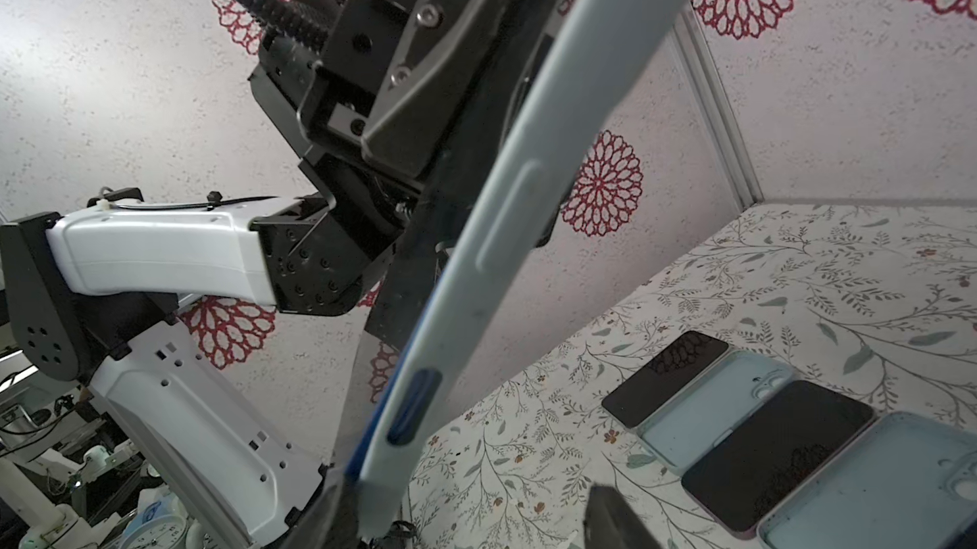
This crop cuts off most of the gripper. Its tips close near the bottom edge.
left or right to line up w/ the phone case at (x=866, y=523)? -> right
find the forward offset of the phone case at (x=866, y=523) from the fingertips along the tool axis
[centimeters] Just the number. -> 12.9
